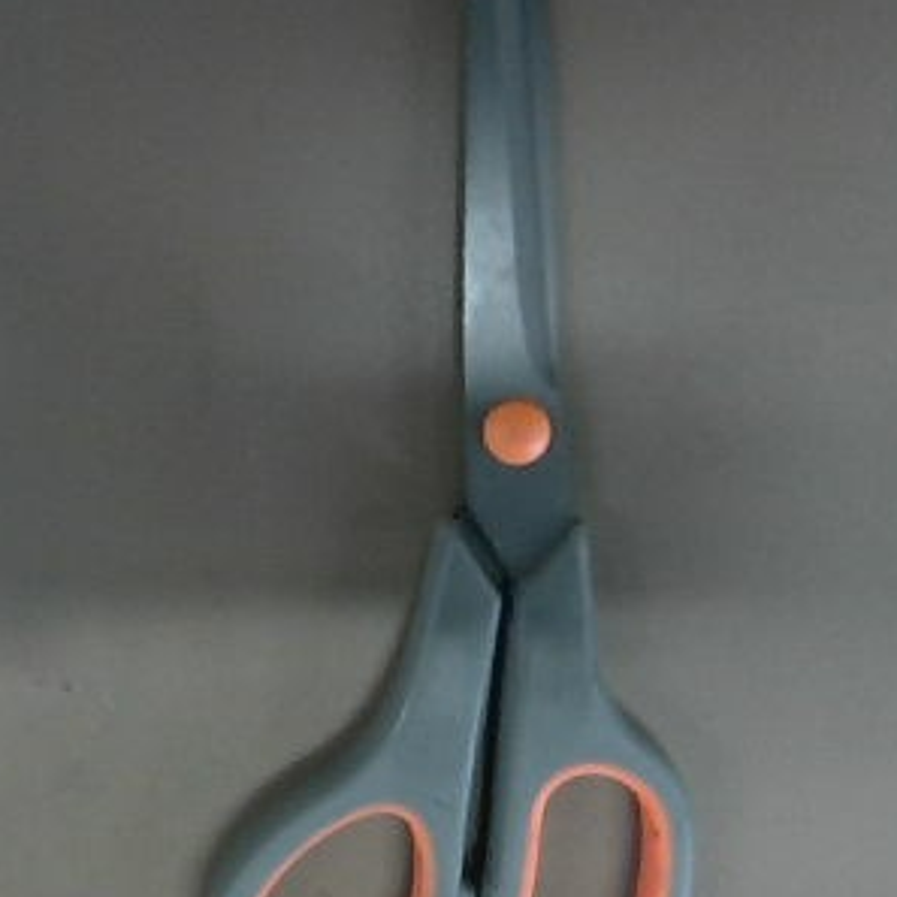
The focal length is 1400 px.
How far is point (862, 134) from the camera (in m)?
0.203
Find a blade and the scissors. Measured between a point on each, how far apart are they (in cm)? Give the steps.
Blade: pixel (527, 505), depth ≈ 21.4 cm
Scissors: pixel (499, 717), depth ≈ 22.5 cm
Gap in the image plane ≈ 3.4 cm
Depth gap = 22.5 - 21.4 = 1.1 cm
Straight-line distance = √(gap in the image plane² + depth gap²) = √(3.4² + 1.1²) = 3.6 cm
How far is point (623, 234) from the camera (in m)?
0.206
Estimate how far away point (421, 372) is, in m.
0.212
